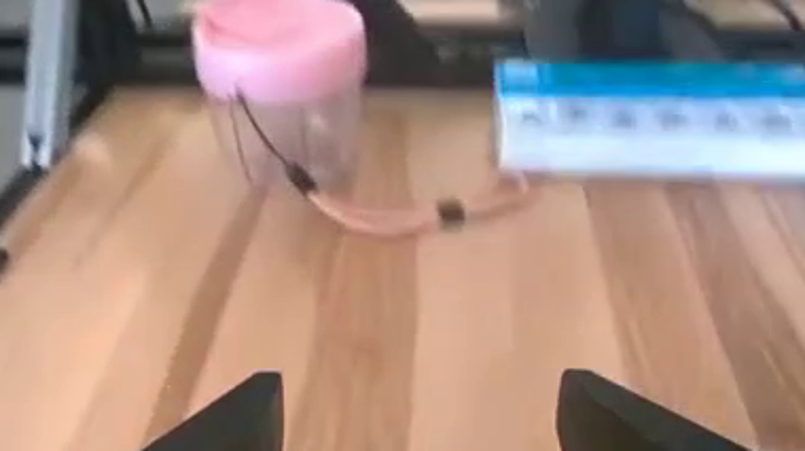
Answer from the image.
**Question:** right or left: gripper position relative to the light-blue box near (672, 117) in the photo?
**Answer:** left

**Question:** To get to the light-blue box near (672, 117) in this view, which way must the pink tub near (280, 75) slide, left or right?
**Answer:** right

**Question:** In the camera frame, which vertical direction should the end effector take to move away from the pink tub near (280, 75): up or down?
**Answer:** down

